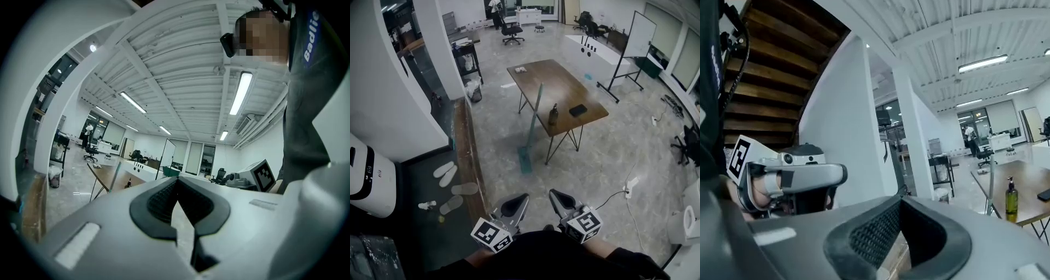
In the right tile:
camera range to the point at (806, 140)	6.9 ft
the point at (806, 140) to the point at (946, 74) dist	12.0 ft
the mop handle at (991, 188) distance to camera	1.4 ft
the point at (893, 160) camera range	5.9 ft
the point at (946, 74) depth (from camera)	8.7 ft
